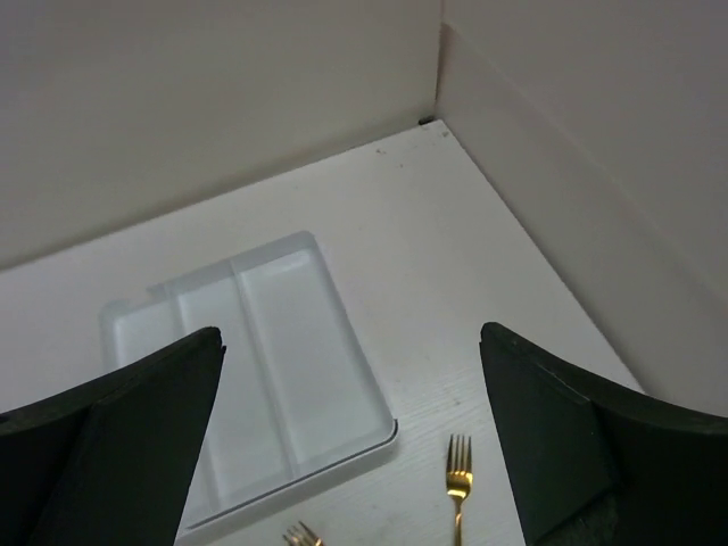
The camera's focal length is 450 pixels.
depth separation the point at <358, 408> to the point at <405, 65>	5.0 inches
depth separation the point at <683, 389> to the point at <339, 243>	6.1 inches
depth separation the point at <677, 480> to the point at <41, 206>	19.0 inches
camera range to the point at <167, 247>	22.8 inches
